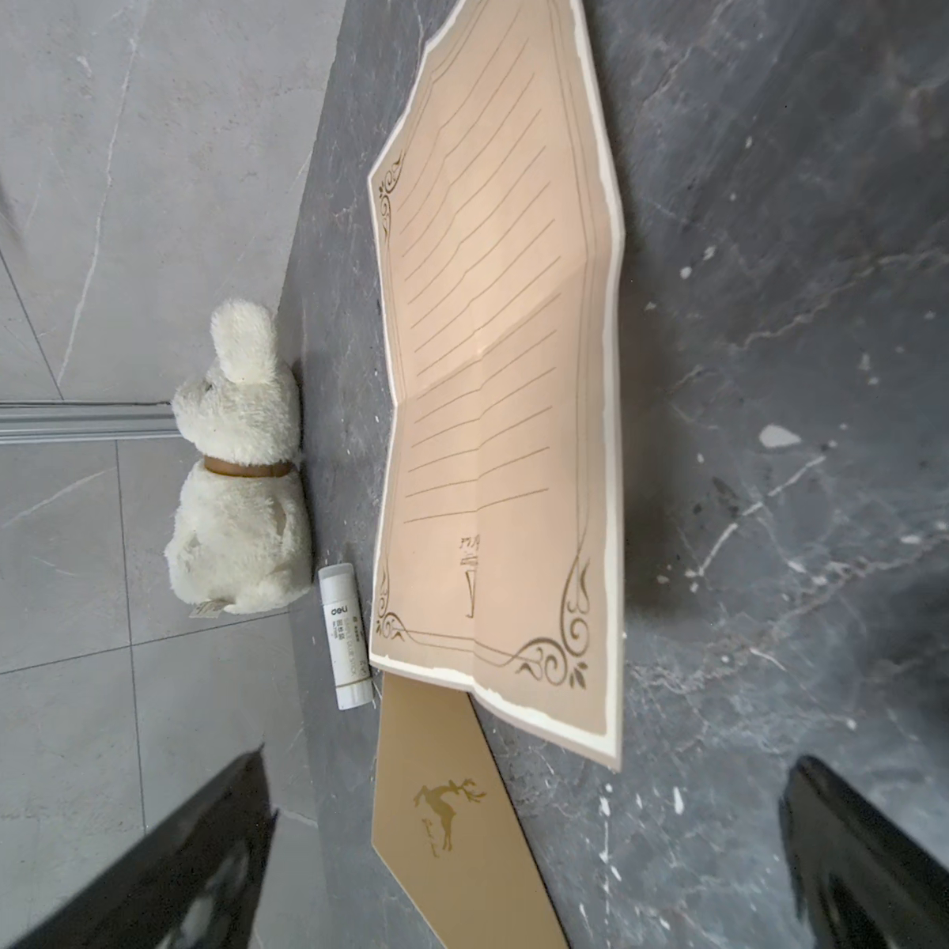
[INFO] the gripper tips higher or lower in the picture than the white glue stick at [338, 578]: lower
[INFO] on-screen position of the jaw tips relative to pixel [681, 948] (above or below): above
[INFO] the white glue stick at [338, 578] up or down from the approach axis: down
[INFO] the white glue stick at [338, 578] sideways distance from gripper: left 0.140 m
